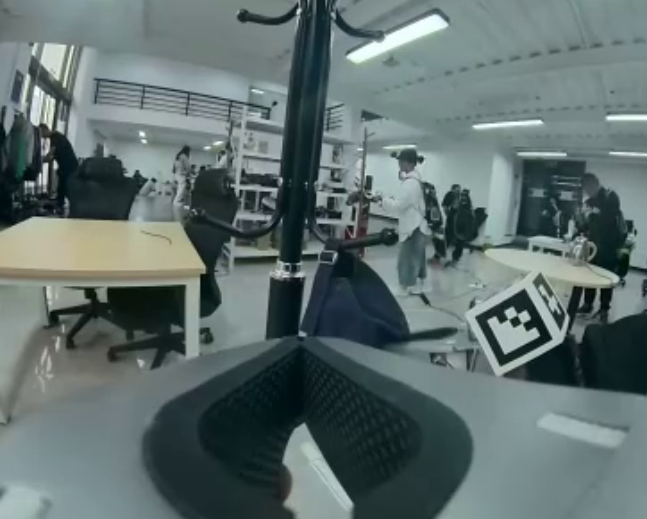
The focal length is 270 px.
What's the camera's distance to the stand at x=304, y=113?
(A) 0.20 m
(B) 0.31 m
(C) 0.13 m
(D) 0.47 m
B
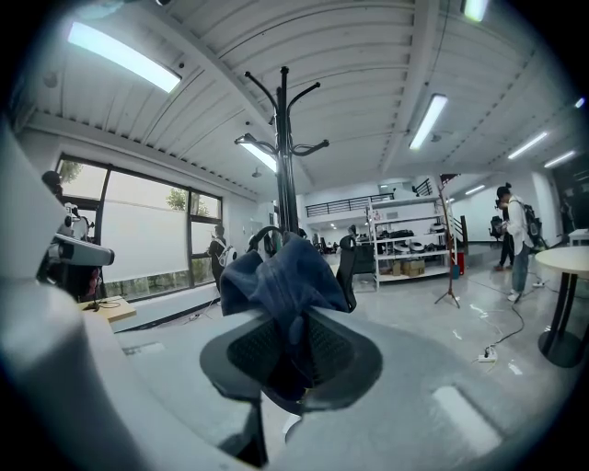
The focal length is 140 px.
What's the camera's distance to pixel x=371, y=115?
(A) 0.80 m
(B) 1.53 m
B
